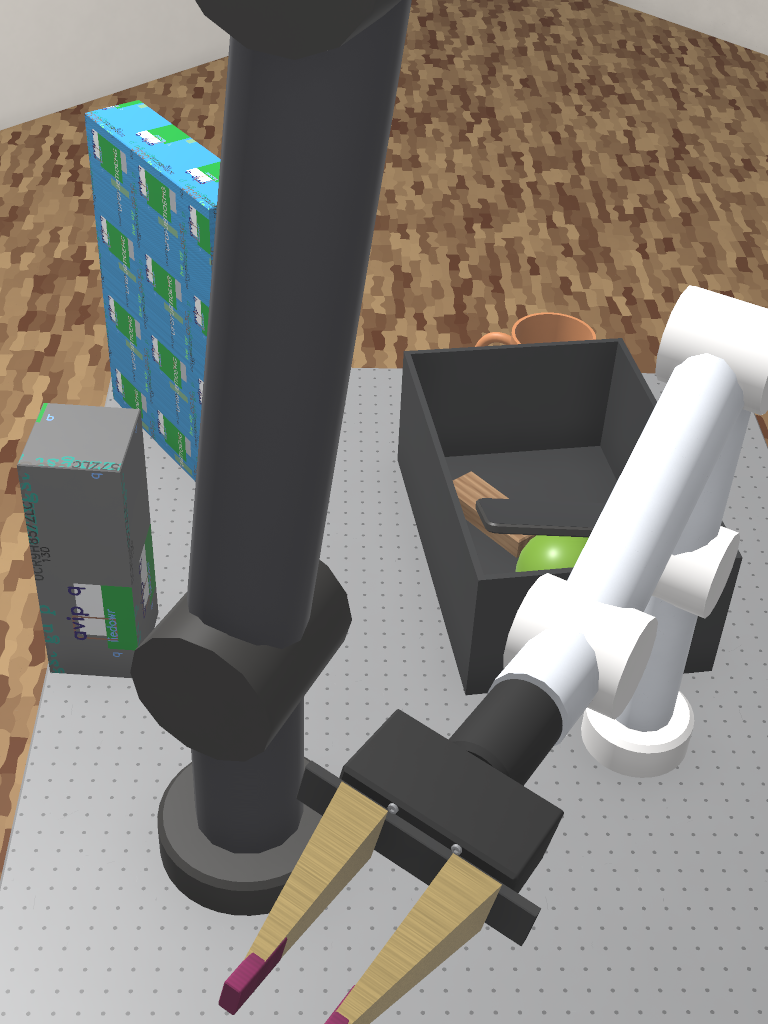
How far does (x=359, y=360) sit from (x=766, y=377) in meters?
2.095

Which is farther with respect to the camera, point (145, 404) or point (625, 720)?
point (145, 404)

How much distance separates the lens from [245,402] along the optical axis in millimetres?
673

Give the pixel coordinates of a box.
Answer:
(90, 536)

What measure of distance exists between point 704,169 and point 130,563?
9.677 feet

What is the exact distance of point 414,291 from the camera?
3085 millimetres

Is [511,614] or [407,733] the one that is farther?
[511,614]

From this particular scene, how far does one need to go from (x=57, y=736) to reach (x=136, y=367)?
15.37 inches

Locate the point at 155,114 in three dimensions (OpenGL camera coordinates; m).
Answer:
(-0.192, 0.334, -1.174)

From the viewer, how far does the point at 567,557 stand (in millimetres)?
1077

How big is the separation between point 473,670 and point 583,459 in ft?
1.064

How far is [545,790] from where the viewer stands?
1007 mm

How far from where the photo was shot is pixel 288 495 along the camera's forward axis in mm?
714

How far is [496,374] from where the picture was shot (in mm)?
1252

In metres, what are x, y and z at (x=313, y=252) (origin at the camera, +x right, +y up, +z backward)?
(-0.031, 0.114, -0.614)

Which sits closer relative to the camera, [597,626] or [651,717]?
[597,626]

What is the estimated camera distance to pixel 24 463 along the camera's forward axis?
37.32 inches

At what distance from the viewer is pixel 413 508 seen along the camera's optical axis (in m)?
1.238
